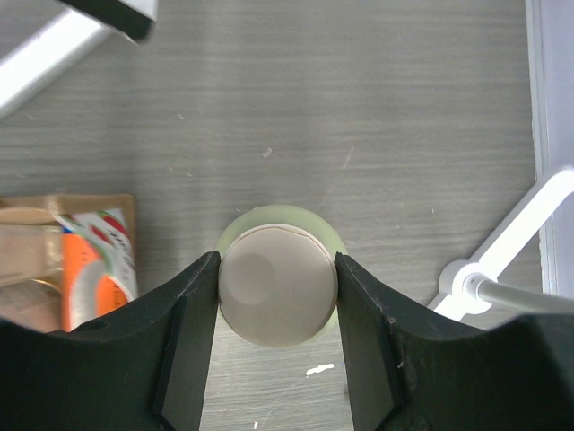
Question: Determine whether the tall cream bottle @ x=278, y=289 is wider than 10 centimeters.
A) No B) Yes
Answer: A

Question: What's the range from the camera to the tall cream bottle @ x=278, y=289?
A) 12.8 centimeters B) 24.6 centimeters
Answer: A

